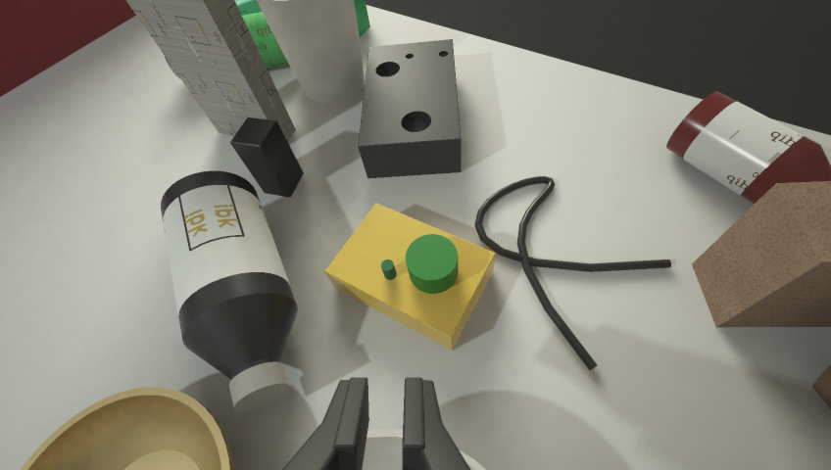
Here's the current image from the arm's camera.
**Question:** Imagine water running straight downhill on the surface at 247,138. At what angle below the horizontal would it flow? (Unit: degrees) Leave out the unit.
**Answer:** 1

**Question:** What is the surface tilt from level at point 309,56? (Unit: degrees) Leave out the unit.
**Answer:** 85

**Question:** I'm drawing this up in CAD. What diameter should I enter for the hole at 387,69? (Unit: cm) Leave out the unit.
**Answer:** 2

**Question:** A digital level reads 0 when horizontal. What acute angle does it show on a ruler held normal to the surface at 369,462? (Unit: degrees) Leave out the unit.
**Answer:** 31

